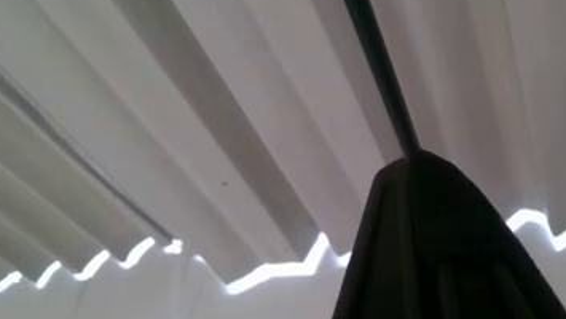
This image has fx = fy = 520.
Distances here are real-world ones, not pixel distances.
Measured point to point, the spot at pixel [434, 24] and the spot at pixel [520, 214] are 23 in apart.
The spot at pixel [520, 214] appears at a camera distance of 49 in.
Looking through the camera, the spot at pixel [560, 165] is about 42 in away.
The depth of the spot at pixel [230, 214] exceeds that of the spot at pixel [434, 24] by 20 in.
Relative to the camera, the spot at pixel [283, 185] sits at a depth of 55 in.
The distance from the camera to the spot at pixel [479, 72] is 39 in.
